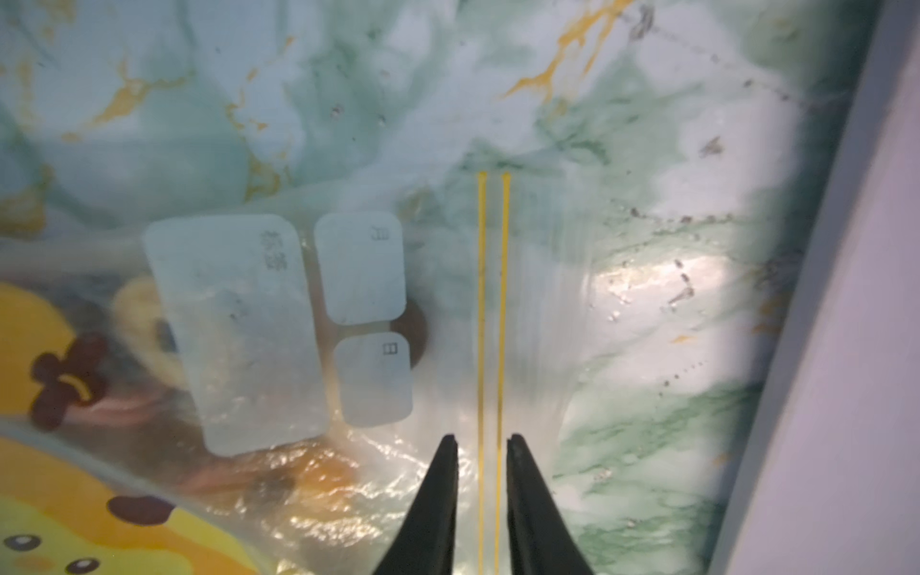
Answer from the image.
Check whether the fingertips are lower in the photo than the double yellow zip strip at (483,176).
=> Yes
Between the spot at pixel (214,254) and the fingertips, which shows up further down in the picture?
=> The fingertips
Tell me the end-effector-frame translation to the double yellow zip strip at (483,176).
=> Right by 0.2 cm, up by 7.2 cm, forward by 1.7 cm
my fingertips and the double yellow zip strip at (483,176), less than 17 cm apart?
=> Yes
